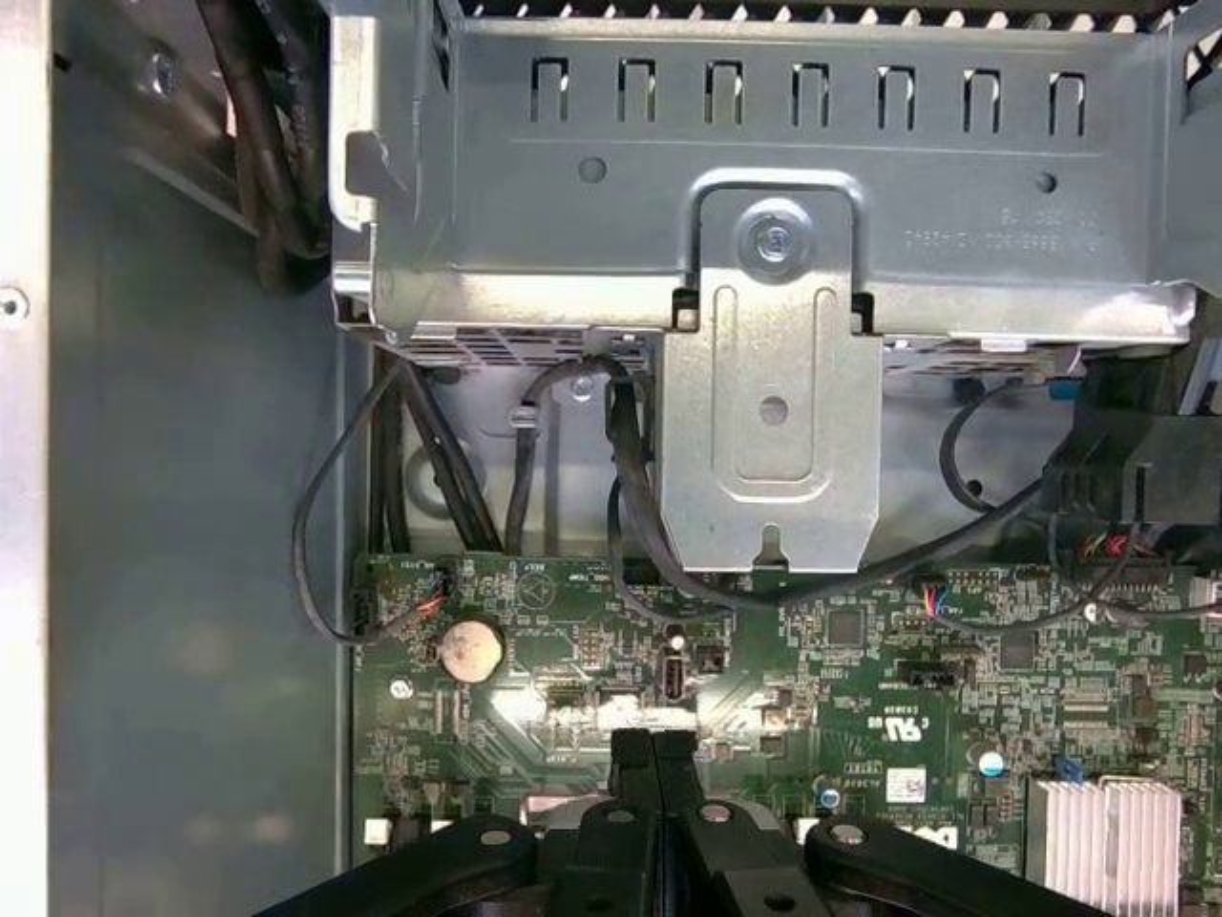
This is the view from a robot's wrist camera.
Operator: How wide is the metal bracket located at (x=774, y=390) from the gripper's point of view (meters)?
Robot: About 0.048 meters, judging by the image.
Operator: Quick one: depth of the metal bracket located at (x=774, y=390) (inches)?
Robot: I'd estimate 6.5 inches.
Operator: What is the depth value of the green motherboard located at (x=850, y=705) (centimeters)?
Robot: Its depth is about 25.1 centimeters.
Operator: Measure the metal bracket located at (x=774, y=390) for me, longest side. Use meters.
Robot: Somewhere around 0.078 meters.
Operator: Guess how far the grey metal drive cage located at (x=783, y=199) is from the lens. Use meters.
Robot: I'd estimate 0.165 meters.
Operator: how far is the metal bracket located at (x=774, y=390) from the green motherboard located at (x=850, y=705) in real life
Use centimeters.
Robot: approx 13.5 centimeters
